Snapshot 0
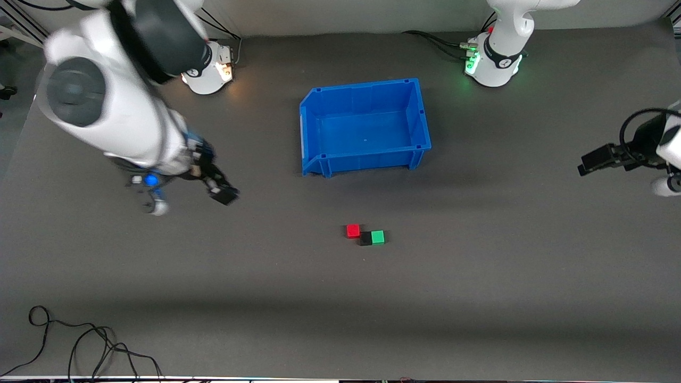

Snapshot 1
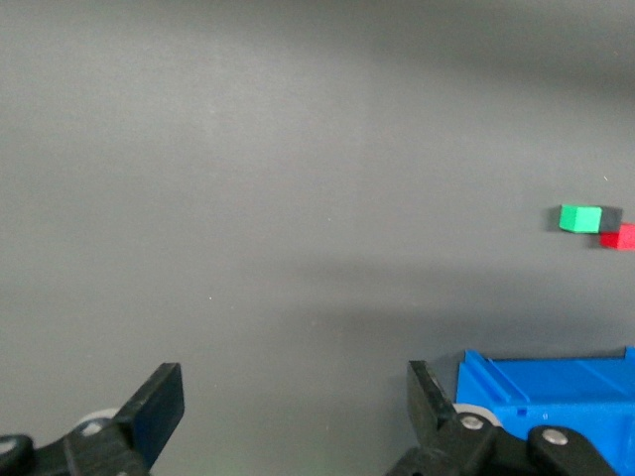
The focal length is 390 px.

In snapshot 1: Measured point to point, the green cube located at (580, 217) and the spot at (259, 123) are 47.2 centimetres apart.
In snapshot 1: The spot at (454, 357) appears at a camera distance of 61.3 centimetres.
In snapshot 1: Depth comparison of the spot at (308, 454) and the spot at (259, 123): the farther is the spot at (308, 454).
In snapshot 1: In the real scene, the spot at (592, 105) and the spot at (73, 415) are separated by 90.5 centimetres, point to point.
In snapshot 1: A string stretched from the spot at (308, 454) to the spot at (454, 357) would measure 29.1 centimetres.
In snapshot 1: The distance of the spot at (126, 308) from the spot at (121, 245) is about 9.6 centimetres.
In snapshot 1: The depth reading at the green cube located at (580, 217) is 54.3 centimetres.
